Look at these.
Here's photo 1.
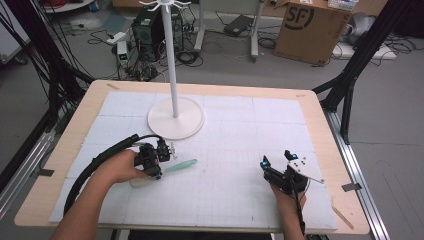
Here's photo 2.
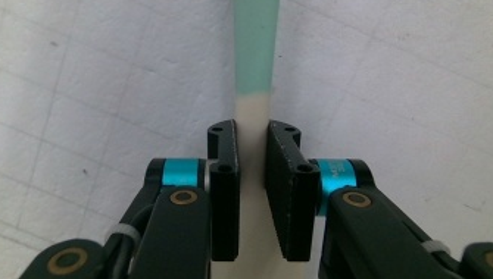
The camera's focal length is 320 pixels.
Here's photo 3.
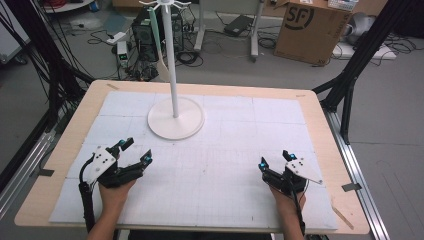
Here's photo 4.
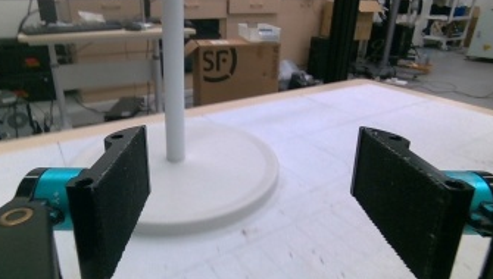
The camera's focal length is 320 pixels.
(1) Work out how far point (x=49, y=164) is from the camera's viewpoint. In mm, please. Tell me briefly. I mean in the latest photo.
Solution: Somewhere near 321mm.
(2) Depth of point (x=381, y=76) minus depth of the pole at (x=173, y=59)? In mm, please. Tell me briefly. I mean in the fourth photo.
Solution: Point (x=381, y=76) sits 3054mm further back.
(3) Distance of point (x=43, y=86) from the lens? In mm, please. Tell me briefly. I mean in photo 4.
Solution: Roughly 2355mm from the viewpoint.
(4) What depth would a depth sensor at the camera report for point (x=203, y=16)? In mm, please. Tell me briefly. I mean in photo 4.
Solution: The camera is 2613mm from point (x=203, y=16).
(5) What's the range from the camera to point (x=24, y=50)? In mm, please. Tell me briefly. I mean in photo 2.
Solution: Approximately 105mm.
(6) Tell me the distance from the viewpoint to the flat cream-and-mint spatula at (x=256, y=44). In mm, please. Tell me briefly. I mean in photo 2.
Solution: I'd estimate 83mm.
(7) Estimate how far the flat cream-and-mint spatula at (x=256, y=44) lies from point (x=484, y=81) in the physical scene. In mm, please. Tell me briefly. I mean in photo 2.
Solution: Roughly 83mm in a straight line.
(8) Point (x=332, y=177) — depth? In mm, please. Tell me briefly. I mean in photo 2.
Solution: The depth is 79mm.
